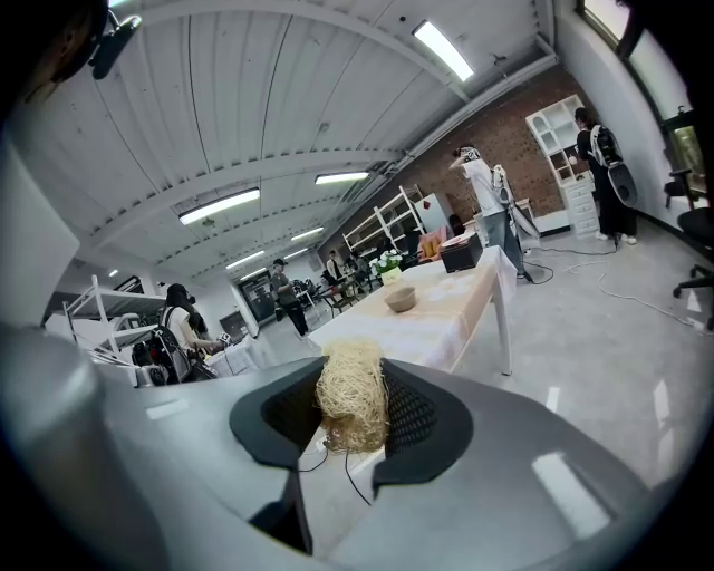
From the lens, the straw-coloured fibre scrubber at <353, 396> is about 8 centimetres away.
The surface at <478, 356> appears at a camera distance of 103 centimetres.
From the lens, the surface at <286, 377> is about 7 centimetres away.
In this image, the depth of the surface at <401, 434> is roughly 7 centimetres.
The estimated depth of the surface at <275, 287> from the camera is 318 centimetres.
Between the surface at <473, 206> and the surface at <292, 205>, the one lying at greater depth is the surface at <292, 205>.
The actual distance between the surface at <473, 206> and the straw-coloured fibre scrubber at <353, 396> is close to 386 centimetres.
The distance separating the surface at <286, 377> and the surface at <275, 287> is roughly 349 centimetres.
